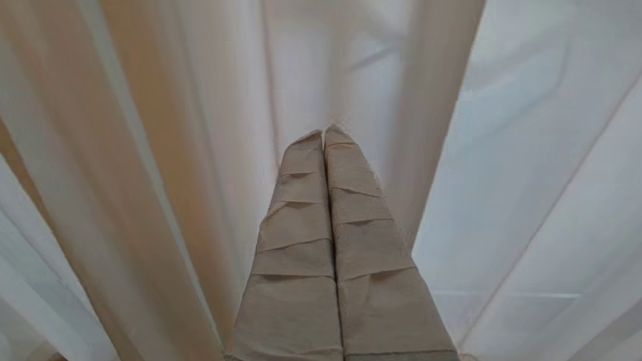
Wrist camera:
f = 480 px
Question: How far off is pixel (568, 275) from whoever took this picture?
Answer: The depth is 840 mm.

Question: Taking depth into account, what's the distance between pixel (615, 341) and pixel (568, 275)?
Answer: Best guess: 224 mm.

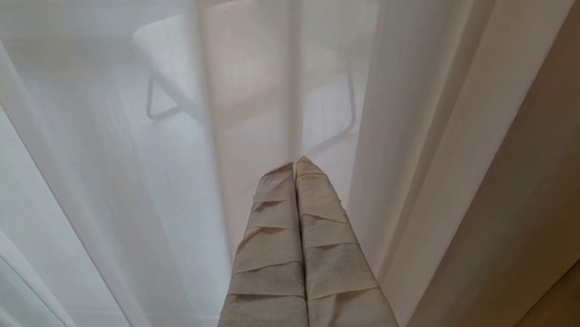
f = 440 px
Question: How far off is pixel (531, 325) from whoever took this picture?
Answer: The depth is 510 mm.

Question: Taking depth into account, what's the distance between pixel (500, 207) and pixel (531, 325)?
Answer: Best guess: 154 mm.

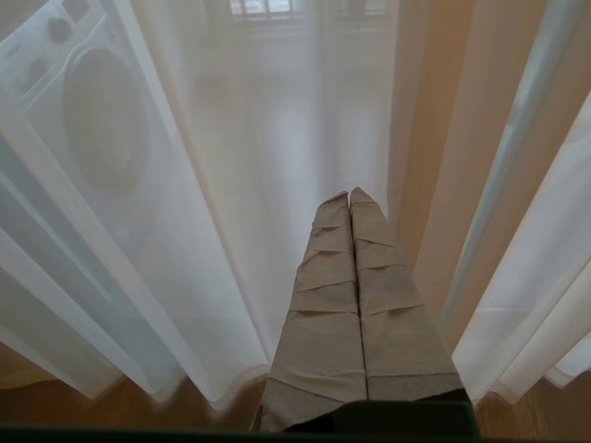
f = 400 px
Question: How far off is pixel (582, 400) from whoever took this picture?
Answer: The depth is 1025 mm.

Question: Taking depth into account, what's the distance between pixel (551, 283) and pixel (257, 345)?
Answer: Best guess: 673 mm.

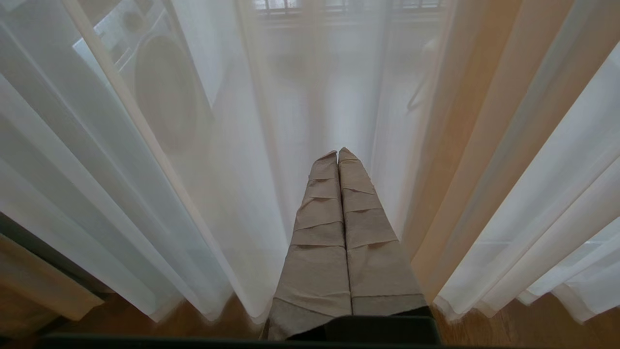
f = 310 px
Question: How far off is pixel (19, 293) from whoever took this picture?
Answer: The depth is 1056 mm.

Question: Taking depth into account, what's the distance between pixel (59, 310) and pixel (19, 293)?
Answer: Best guess: 139 mm.

